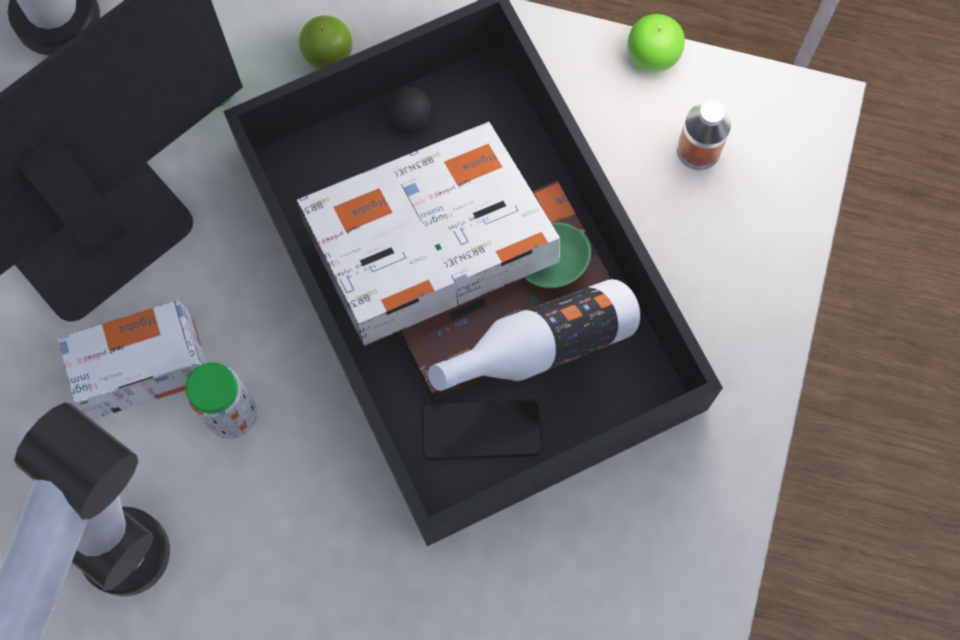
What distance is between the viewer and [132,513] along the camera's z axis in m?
1.741

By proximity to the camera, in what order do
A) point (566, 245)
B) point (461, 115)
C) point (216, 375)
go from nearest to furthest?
point (216, 375)
point (566, 245)
point (461, 115)

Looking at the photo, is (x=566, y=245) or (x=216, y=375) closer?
(x=216, y=375)

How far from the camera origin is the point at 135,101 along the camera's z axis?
1.690m

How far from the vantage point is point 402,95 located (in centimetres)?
187.9

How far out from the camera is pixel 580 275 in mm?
1772

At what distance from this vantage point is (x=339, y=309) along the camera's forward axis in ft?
6.070

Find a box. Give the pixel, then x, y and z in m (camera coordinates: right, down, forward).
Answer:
(428, 232), at (-0.064, -0.109, 1.754)

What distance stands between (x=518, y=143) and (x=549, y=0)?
3.347ft

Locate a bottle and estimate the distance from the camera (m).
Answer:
(703, 135), 1.820 m

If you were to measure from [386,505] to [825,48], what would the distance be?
1.529 meters

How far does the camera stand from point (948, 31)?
282.8 centimetres

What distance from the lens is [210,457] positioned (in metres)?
1.797

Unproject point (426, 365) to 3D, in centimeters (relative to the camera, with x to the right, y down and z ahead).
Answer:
(-6.7, 5.7, 177.5)

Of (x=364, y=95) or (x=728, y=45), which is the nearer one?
(x=364, y=95)

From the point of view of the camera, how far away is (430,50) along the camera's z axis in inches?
74.21

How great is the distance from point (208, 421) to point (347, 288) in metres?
0.232

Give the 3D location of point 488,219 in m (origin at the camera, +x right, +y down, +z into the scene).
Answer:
(0.011, -0.125, 1.760)

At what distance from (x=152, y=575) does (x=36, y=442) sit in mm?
388
